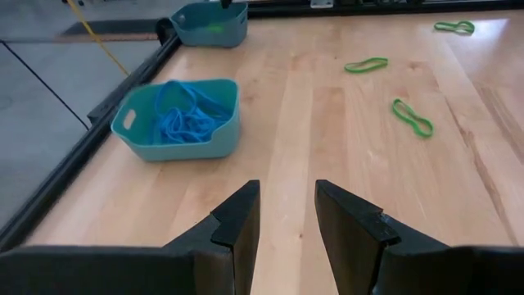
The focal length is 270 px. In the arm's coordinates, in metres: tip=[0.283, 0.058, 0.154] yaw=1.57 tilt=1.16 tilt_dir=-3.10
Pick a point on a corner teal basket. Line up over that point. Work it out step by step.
Corner teal basket: pixel (221, 88)
Where the gripper would land: below the image
Gap right in the image ~ -0.080 m
Gap up in the image ~ 0.261 m
Image right, in the arm's axes = (cos(yaw), sin(yaw)) = (cos(1.57), sin(1.57)) = (0.001, 1.000)
Image up, in the arm's axes = (-sin(yaw), cos(yaw)) = (-1.000, 0.001)
Move = gap right * image right + gap up * image up = -0.080 * (0.001, 1.000) + 0.261 * (-1.000, 0.001) = (-0.261, -0.080) m
New position = tip + move = (0.283, 0.058) + (-0.261, -0.080) = (0.022, -0.022) m
Length of the move = sqrt((-0.261)**2 + (-0.080)**2) = 0.273 m
Lined up already (within 0.02 m)? 0.273 >= 0.02, so no
